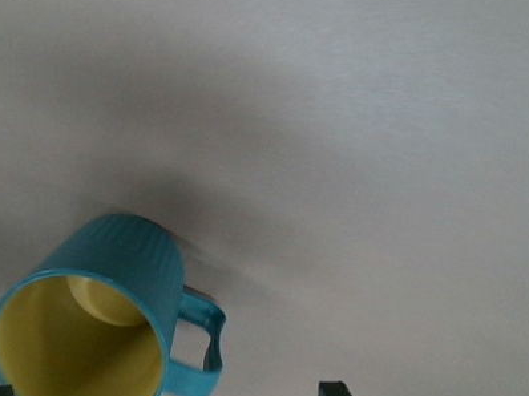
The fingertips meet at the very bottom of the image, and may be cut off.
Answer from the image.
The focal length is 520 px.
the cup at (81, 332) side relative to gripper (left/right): left
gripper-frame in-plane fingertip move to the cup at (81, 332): left 57 mm / down 28 mm
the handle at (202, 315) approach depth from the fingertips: 145 mm
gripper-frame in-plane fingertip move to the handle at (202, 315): right 13 mm / down 24 mm
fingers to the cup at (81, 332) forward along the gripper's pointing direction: 129 mm
